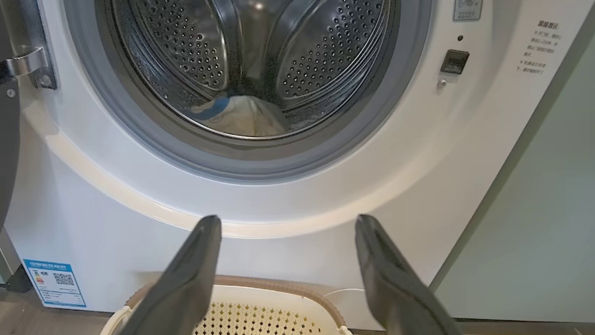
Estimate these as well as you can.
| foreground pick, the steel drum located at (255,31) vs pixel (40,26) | pixel (40,26) |
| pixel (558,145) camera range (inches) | 15 |
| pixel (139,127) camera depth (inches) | 15 |
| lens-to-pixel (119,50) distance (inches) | 14 |
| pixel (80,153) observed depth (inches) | 15 |
